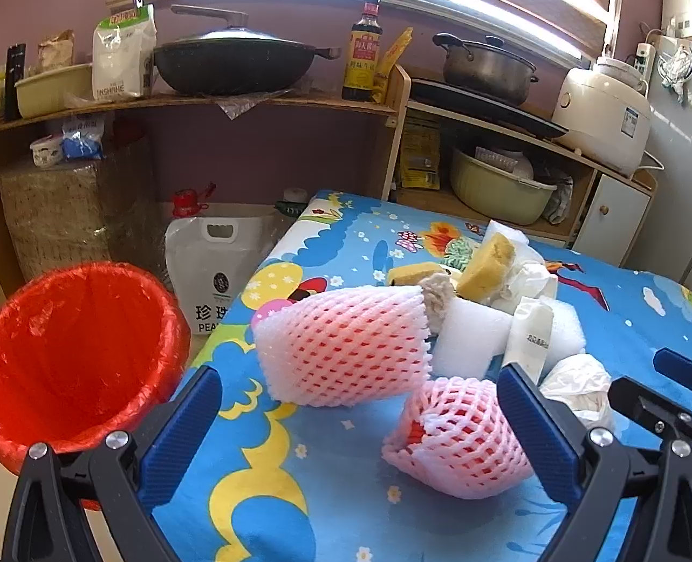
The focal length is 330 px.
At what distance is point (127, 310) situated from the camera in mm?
347

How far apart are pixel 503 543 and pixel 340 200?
53.4cm

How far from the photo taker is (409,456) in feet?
0.579

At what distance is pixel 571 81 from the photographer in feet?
1.919

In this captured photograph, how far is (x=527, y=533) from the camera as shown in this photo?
15.4 centimetres

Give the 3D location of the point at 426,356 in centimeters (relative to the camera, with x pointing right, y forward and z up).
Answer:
(4.6, 18.6, -4.4)

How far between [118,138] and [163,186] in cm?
22.7

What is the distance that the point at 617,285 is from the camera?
1.606 ft

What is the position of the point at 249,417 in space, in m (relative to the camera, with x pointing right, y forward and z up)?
(-0.069, 0.217, -0.097)

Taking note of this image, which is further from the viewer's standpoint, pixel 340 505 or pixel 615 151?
pixel 615 151

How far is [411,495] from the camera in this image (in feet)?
0.600

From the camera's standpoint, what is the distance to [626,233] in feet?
2.254

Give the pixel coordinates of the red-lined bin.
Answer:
[76, 353]

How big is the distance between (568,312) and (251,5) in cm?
91.1

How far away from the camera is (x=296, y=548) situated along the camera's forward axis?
13.9 centimetres

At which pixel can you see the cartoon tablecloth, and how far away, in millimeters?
(308, 541), 145 millimeters

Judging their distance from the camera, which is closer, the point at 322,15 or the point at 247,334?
the point at 247,334

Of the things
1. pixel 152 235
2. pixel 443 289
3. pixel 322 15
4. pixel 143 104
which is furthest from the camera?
pixel 152 235

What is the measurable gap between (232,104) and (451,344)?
1.564ft
